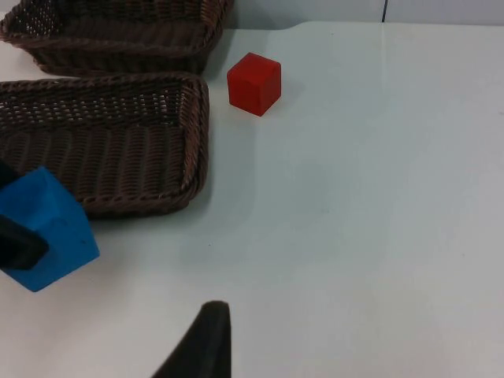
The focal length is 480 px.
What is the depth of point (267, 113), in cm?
59.7
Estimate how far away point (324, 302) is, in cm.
42.5
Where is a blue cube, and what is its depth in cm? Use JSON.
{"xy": [47, 224], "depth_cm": 28.1}
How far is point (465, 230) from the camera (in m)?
0.467
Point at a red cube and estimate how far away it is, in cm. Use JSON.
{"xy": [253, 83], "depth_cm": 55.9}
